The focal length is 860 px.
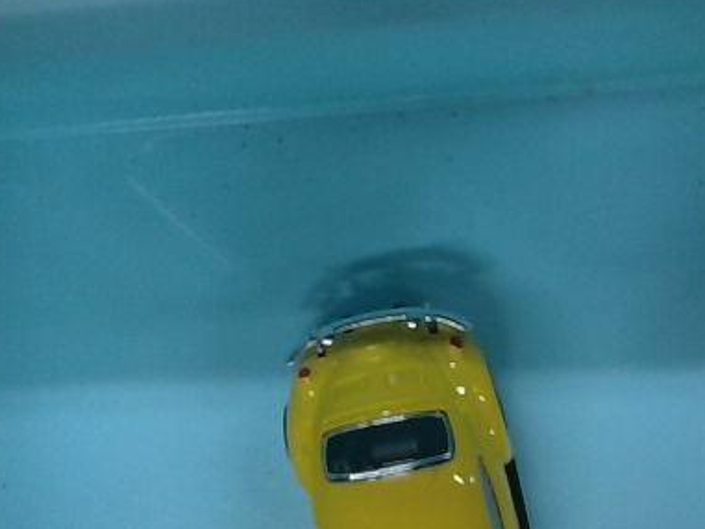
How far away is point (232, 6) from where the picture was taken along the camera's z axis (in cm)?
9.7

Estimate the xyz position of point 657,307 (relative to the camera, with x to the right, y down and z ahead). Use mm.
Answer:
(65, 9, 184)

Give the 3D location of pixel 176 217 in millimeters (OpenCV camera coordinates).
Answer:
(-40, -11, 196)

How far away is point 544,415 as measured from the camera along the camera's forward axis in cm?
19.1

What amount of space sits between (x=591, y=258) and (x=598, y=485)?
52mm

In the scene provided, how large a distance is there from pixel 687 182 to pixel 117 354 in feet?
0.44

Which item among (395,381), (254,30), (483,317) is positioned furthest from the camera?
(483,317)

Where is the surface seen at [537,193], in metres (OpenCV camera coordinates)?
(0.039, -0.015, 0.183)

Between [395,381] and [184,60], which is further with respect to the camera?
[395,381]

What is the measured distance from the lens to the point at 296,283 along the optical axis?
0.637 ft

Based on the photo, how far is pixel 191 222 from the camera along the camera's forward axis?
196 millimetres

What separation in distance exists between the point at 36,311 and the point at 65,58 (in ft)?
0.33

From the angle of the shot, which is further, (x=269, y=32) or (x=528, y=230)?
(x=528, y=230)

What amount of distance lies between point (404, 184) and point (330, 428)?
0.06m

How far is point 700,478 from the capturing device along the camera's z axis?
7.40 inches

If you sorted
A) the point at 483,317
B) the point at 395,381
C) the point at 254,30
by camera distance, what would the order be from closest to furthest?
the point at 254,30 < the point at 395,381 < the point at 483,317

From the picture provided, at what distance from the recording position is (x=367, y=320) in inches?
7.00

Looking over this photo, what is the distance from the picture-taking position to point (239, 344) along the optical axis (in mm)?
199

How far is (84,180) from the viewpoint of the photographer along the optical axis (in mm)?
198

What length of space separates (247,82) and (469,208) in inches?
2.37

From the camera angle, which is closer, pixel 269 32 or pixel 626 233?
pixel 269 32

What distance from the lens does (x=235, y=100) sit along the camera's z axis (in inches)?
6.84

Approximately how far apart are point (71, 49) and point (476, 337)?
4.33 inches
